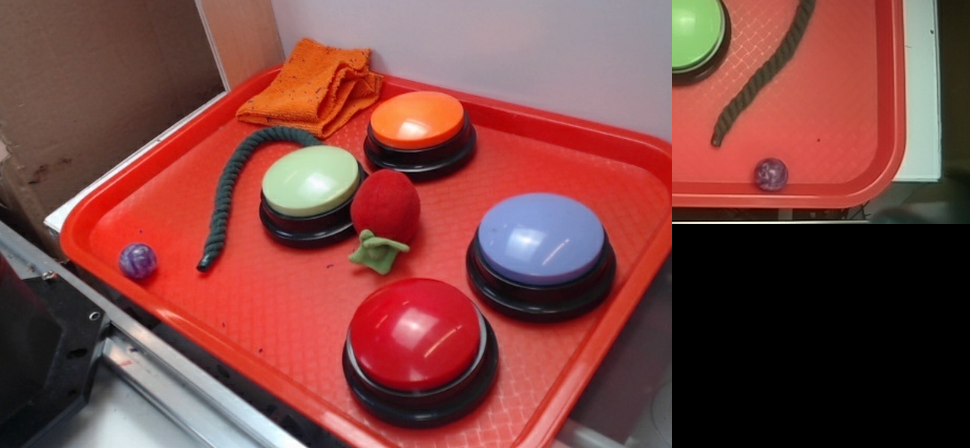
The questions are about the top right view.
<question>What depth would a depth sensor at the camera report for the pale green dome button seen at (x=675, y=24)? Give it in centimeters.</question>
<answer>26.8 centimetres</answer>
<question>How much distance separates the camera from the red tray seen at (x=856, y=118)? Give it in centimeters.</question>
<answer>33.5 centimetres</answer>
<question>How far is point (x=902, y=29) from me, looking through this camera? Give it in centimeters.</question>
<answer>34.0 centimetres</answer>
<question>Looking at this photo, would you say point (x=964, y=22) is nearer to the camera than point (x=813, y=147)?</question>
<answer>No</answer>
<question>Depth ordering question: point (x=772, y=168) in front of point (x=919, y=14) relative to the camera?</question>
<answer>Yes</answer>
